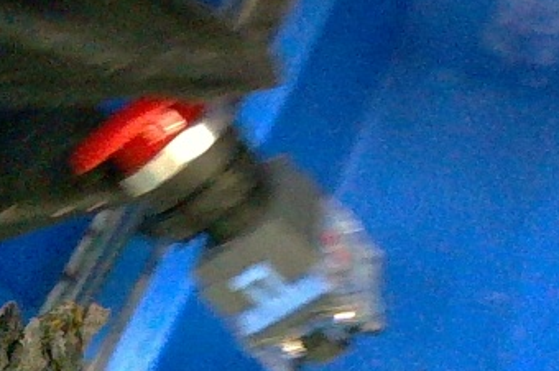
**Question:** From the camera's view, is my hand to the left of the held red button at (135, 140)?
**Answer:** nope

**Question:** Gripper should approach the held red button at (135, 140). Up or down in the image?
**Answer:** up

